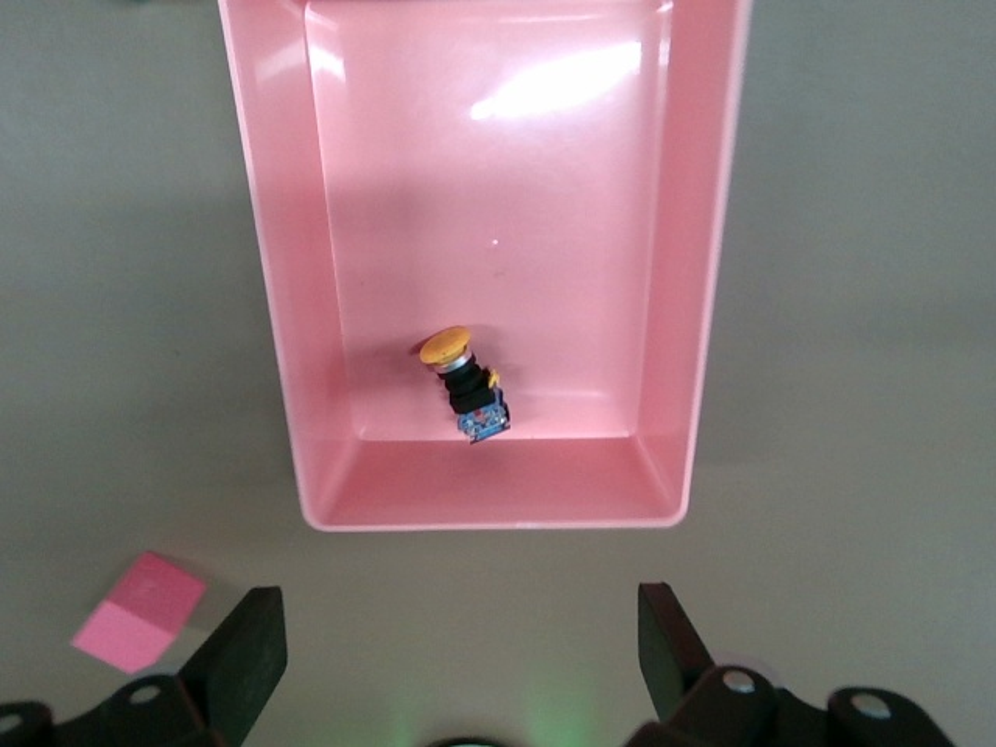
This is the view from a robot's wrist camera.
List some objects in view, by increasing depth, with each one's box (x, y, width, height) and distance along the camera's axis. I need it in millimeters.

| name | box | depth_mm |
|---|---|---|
| pink plastic bin | [221, 0, 529, 531] | 395 |
| pink block | [72, 552, 133, 122] | 466 |

